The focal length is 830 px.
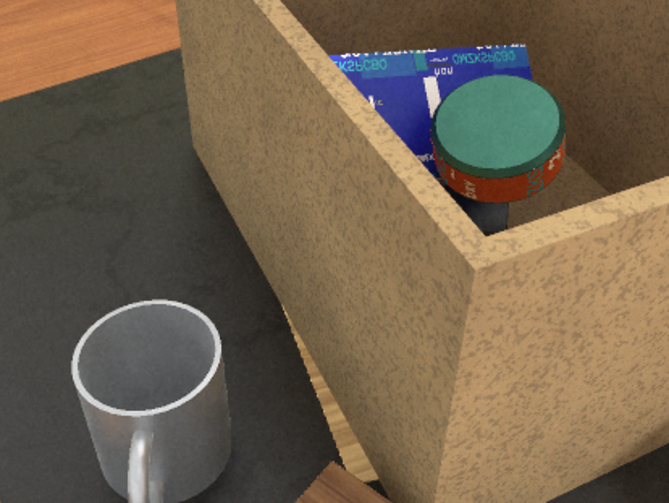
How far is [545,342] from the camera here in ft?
1.161

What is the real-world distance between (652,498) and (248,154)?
0.322m

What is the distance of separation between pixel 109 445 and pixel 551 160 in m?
0.301

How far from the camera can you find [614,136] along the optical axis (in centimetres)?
63.9

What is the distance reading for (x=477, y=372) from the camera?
1.133ft

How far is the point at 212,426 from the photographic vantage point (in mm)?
452

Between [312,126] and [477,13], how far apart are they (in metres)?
0.378

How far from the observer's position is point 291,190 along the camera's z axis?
1.568 feet

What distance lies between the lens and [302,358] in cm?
54.5

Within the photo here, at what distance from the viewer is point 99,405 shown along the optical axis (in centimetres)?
41.7

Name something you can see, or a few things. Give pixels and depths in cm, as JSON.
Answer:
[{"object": "mug", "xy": [152, 376], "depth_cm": 50.8}, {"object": "can", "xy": [498, 138], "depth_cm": 50.8}]

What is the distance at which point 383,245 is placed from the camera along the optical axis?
371 millimetres

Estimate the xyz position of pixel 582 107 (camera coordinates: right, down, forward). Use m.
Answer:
(0.202, -0.117, 0.665)

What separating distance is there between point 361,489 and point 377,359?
0.070m

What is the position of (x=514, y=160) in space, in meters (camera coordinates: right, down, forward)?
(0.109, -0.055, 0.497)
